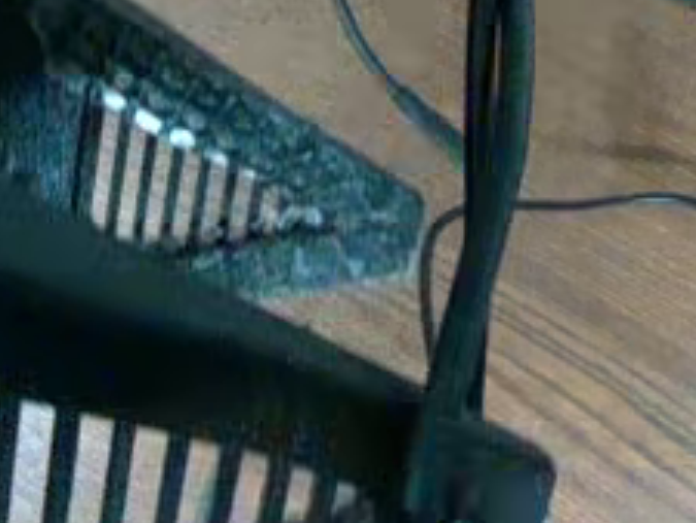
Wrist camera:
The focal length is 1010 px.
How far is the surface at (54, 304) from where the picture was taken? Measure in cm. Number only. 7.7
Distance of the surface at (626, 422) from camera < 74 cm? yes
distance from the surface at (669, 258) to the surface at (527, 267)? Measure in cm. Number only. 5.0
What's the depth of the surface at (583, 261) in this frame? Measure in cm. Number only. 35.3
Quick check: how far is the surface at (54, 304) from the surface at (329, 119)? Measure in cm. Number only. 30.4
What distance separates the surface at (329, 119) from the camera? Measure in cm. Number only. 37.5
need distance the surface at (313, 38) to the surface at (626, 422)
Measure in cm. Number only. 18.0
